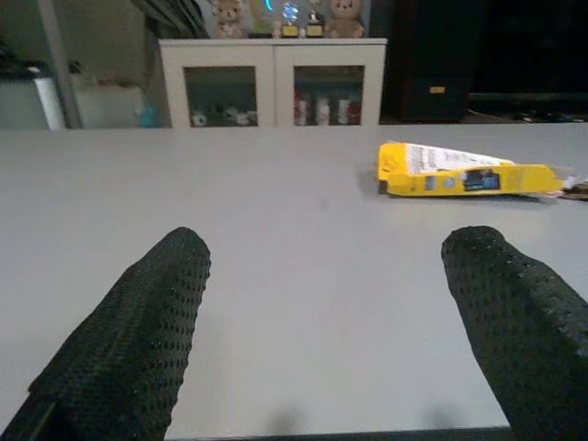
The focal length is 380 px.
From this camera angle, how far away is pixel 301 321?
0.824 ft

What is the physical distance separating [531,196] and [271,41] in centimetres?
98.5

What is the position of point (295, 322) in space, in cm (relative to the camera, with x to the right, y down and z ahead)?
(-0.1, 6.9, 25.0)

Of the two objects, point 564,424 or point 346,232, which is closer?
point 564,424

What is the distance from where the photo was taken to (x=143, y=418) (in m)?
0.063

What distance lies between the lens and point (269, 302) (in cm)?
27.0

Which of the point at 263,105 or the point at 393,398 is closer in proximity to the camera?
the point at 393,398

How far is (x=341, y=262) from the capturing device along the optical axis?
0.319 metres

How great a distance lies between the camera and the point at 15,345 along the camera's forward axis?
0.753 ft

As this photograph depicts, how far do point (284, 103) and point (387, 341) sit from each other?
1136 mm

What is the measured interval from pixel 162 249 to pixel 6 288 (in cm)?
28.1

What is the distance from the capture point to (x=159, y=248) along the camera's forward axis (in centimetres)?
8.7

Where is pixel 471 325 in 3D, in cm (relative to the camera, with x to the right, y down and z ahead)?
(4.1, 2.5, 8.7)

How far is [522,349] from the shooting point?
0.222 feet

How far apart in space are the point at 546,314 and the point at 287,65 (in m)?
1.259

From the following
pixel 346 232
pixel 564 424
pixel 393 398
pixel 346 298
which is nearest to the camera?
pixel 564 424

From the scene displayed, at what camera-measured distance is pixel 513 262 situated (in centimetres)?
7.6

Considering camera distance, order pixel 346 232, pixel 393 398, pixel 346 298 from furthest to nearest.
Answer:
pixel 346 232, pixel 346 298, pixel 393 398

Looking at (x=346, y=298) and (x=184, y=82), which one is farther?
(x=184, y=82)

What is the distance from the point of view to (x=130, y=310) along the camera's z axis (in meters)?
0.065

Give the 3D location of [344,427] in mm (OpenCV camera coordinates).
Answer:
(24, 103, 181)

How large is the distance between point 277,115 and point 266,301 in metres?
1.090

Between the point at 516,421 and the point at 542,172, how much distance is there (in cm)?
42.2
